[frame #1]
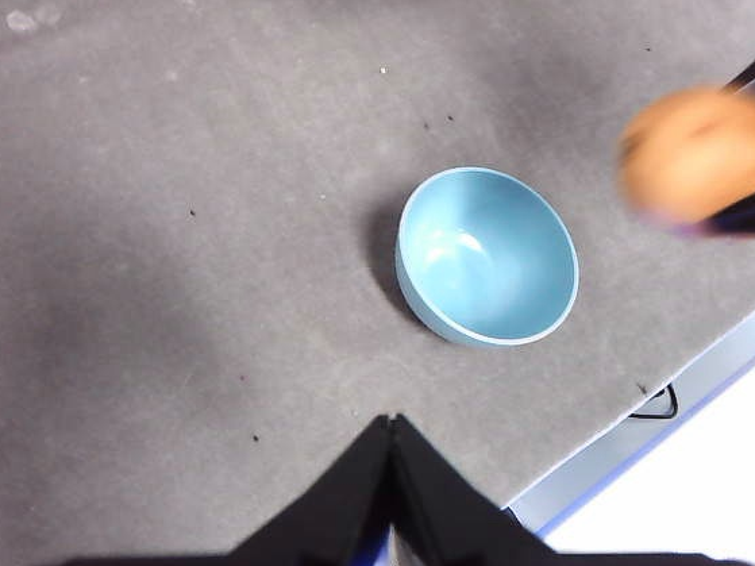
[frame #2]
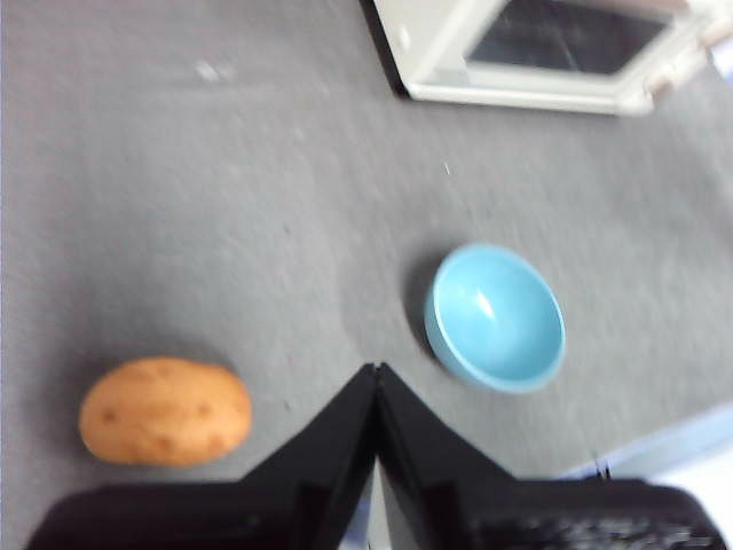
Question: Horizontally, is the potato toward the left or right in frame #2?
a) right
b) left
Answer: b

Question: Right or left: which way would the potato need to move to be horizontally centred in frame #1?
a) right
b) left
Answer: b

